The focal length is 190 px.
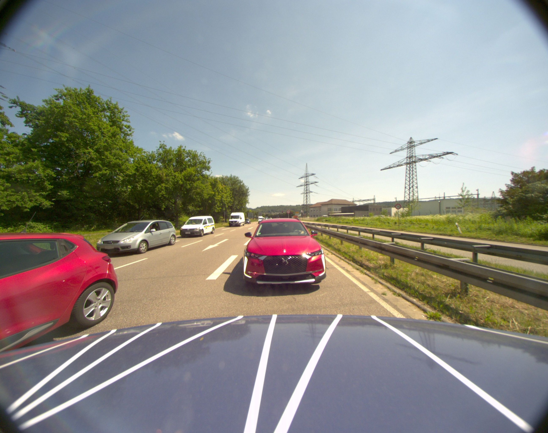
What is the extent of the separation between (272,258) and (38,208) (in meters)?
26.4

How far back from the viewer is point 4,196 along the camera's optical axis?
13590 millimetres

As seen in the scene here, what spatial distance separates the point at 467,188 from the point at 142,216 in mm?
50879

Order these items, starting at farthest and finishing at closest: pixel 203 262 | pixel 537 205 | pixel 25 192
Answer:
pixel 537 205 → pixel 25 192 → pixel 203 262

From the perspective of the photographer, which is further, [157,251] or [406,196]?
[406,196]

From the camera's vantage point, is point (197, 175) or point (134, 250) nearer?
point (134, 250)

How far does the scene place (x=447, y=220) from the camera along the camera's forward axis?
24.0 meters

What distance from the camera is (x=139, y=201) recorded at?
96.6ft

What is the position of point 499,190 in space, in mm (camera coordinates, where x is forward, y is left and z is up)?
(21821, -25426, 3196)

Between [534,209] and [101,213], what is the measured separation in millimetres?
47692

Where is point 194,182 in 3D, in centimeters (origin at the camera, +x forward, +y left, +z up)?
(2436, 1015, 452)

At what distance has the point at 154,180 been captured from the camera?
2029 centimetres

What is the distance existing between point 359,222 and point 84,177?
139ft

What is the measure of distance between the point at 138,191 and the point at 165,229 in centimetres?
1586

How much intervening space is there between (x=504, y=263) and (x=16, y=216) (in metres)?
31.2

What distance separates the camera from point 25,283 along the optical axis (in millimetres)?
2514

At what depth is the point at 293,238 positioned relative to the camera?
237 inches

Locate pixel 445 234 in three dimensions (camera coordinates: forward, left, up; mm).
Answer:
(17488, -15459, -1456)

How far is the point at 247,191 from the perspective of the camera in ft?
178

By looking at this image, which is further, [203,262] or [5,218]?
[5,218]

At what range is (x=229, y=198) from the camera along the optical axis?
4544 cm

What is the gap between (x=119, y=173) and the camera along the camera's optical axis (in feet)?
66.2

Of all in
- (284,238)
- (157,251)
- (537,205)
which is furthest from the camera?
(537,205)
